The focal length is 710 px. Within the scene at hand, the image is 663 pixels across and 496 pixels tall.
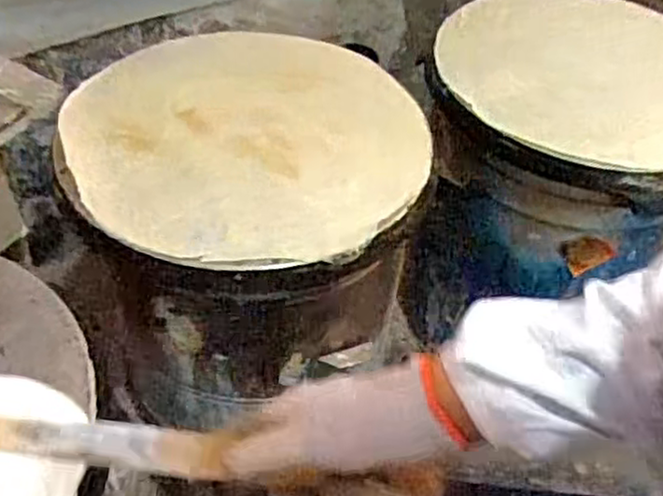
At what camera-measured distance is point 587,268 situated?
0.90 meters

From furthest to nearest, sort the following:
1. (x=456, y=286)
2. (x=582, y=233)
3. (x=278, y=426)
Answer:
(x=456, y=286) → (x=582, y=233) → (x=278, y=426)

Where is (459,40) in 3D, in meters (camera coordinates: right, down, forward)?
(0.158, -0.256, 0.874)

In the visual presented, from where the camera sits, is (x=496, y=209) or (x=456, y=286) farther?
(x=456, y=286)

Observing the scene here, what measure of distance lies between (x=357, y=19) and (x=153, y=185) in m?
0.93

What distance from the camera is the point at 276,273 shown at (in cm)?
63.6

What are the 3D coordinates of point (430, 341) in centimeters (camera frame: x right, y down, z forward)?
(15.5, 14.8, 111.6)

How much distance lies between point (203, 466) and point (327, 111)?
0.44 metres

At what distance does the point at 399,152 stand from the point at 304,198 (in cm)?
13.2

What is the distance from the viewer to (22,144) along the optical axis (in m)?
1.31

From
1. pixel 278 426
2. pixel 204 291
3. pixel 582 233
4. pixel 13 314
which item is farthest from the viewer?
pixel 582 233

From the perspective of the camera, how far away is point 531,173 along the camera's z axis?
2.616 feet

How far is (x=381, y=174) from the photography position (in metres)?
0.74

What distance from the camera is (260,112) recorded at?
755mm

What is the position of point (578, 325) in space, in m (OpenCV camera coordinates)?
(0.146, 0.046, 0.419)

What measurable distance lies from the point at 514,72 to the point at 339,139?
0.25 m

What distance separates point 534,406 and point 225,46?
58.2 cm

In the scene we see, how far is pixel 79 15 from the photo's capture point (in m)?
1.19

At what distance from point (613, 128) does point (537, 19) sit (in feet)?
0.73

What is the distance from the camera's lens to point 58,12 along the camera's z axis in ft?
3.83

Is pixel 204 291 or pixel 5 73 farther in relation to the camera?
pixel 5 73

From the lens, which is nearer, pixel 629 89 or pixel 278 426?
pixel 278 426

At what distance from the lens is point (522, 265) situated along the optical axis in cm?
93.0
